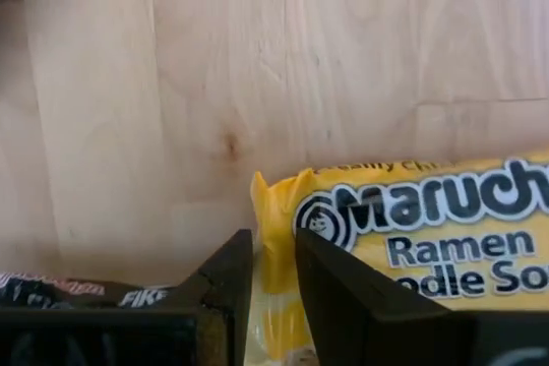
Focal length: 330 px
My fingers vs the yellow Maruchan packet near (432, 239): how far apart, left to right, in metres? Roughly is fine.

right by 0.05

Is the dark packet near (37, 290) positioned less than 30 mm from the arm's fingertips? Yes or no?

no

